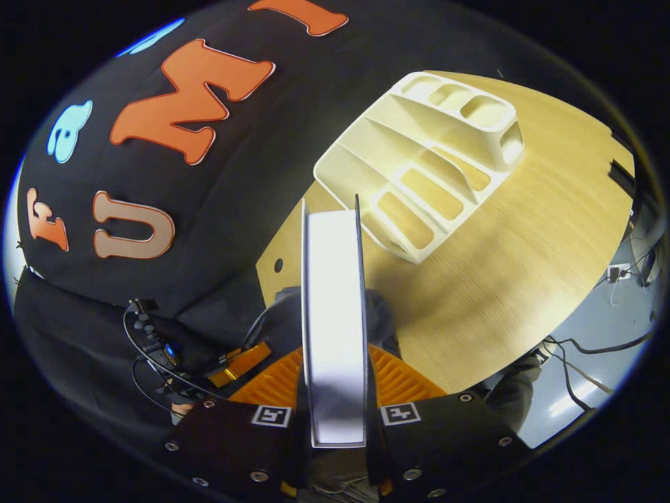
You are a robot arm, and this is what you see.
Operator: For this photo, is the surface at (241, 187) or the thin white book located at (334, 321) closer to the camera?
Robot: The thin white book located at (334, 321) is closer.
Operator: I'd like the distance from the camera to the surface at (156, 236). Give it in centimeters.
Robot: It's roughly 54.4 cm from the lens.
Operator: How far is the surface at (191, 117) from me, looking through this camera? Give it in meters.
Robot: Close to 0.349 m.
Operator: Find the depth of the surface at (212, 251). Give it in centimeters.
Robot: It's 73.1 cm away.
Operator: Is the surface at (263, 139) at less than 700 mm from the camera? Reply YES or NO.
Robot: YES
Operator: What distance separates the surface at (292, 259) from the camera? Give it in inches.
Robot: It's roughly 28.4 in from the lens.
